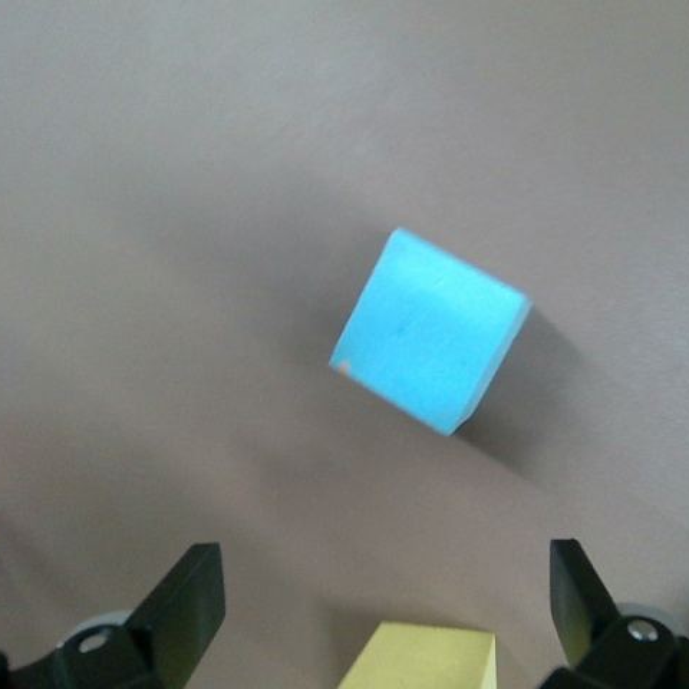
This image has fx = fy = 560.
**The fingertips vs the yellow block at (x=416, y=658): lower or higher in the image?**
In the image, the fingertips appear higher than the yellow block at (x=416, y=658).

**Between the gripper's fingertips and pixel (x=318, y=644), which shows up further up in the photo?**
The gripper's fingertips are further up in the photo.

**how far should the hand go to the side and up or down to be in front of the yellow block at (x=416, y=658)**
Shift it 0.008m right and 0.090m down.

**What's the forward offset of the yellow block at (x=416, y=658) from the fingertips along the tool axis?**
Estimated 0.076m.

